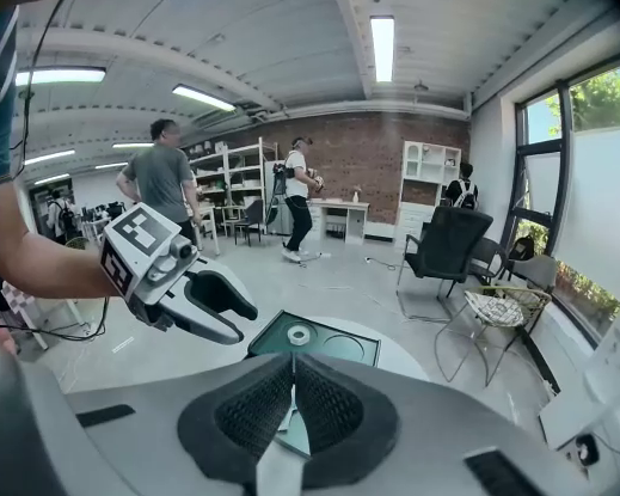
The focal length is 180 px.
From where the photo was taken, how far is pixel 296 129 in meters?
4.283

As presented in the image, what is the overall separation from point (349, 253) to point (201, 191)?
4339mm

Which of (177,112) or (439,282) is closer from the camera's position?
(439,282)

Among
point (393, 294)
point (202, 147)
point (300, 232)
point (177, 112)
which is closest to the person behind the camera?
point (393, 294)

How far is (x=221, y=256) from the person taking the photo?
3.278m

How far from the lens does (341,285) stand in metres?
2.375

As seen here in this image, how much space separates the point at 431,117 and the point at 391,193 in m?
2.036

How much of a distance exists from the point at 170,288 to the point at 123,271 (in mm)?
60

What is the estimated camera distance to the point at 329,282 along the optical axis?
2.442 metres

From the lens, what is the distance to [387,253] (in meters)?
3.479

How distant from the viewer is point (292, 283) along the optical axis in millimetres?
2385

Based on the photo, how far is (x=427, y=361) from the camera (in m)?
1.204

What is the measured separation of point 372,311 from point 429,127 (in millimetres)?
4265

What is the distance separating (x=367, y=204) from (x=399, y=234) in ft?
3.294

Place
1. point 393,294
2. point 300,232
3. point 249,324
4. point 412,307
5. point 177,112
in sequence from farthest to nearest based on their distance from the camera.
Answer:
point 177,112 → point 300,232 → point 393,294 → point 412,307 → point 249,324

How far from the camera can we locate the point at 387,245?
3.982 m

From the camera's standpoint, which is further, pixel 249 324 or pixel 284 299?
pixel 284 299

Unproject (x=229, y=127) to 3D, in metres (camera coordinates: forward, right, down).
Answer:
(4.532, -2.268, -3.618)

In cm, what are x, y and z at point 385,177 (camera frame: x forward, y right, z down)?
(405.4, 178.5, -167.0)

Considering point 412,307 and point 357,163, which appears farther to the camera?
point 357,163

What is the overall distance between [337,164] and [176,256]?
4.712 metres

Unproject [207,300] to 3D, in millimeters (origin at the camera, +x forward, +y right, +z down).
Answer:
(225, -145, 74)

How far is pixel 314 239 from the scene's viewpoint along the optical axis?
4.283m
